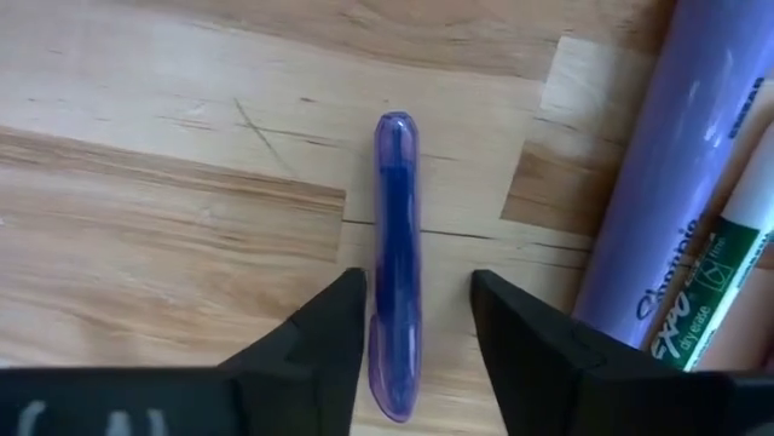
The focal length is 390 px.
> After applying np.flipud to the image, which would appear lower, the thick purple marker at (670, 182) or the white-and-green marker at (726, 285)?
the thick purple marker
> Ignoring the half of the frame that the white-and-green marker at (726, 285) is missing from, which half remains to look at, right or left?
right
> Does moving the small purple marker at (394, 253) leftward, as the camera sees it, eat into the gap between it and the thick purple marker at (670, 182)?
no
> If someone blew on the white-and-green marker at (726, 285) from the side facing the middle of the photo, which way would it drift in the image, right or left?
right
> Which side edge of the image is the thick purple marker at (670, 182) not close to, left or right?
left
